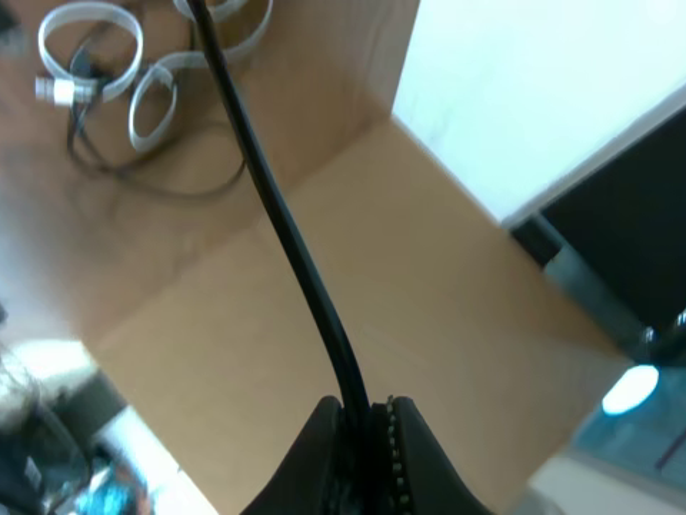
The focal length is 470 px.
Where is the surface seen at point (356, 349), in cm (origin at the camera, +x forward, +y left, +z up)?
(95.5, -2.9, -18.9)

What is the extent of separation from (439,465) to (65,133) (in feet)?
1.624

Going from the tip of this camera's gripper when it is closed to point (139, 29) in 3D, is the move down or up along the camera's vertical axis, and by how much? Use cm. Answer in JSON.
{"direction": "up", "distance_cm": 23.0}

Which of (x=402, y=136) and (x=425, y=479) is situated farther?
(x=402, y=136)

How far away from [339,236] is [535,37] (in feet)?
1.769

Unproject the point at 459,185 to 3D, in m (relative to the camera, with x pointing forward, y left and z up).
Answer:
(1.031, -0.262, 0.162)

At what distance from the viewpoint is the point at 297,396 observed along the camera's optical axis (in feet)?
3.079

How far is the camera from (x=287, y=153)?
845mm

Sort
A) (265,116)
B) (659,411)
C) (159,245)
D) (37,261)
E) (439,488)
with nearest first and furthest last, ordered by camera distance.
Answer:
(439,488) < (37,261) < (265,116) < (159,245) < (659,411)

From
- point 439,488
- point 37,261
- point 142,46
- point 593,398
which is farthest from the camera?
point 593,398

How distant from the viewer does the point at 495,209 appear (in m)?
0.991

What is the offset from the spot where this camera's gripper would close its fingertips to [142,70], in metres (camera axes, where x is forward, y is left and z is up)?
(0.355, 0.195, 0.211)

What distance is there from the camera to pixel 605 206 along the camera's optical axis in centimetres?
79.7

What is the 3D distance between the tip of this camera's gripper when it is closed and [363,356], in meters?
0.875

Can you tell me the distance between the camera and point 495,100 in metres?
0.742

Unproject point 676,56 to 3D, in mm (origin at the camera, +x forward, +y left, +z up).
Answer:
(469, -354, 213)

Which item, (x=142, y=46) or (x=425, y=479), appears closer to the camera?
(x=425, y=479)

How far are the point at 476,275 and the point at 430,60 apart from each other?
0.445m

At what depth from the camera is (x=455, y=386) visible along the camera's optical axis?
0.939 meters

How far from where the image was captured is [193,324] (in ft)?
3.160

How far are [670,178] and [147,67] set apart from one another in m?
0.744

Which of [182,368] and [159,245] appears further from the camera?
[182,368]

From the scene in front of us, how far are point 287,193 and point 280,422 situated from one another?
0.473 m

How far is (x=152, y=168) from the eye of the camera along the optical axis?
0.593m

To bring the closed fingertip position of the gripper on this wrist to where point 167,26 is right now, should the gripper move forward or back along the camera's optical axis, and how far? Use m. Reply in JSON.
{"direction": "forward", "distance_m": 0.333}

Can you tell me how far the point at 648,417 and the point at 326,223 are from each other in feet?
9.310

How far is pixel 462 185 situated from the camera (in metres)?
1.029
